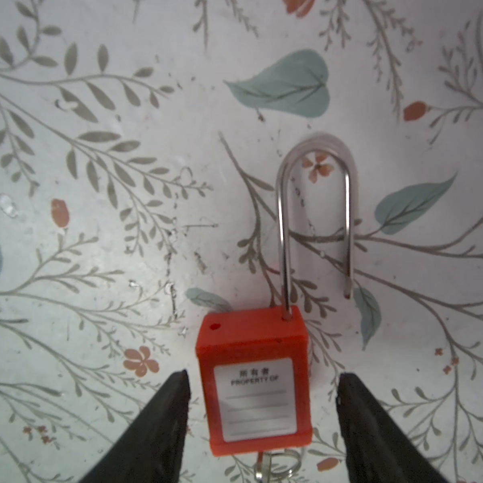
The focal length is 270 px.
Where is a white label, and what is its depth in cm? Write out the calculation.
Position in the image: (254, 386)
Opposite edges: (219, 404), (294, 395)
Size in the image = sqrt((294 - 219)^2 + (404 - 395)^2) = 76 px
Physical size: about 2.7 cm
Distance = focal length * physical size / size in the image = 270 * 2.7 / 76 = 9.6 cm
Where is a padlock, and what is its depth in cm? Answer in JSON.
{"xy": [252, 344], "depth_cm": 9.1}
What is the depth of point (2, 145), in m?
0.089
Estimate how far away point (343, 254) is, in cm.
10.7
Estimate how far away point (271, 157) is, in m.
0.096
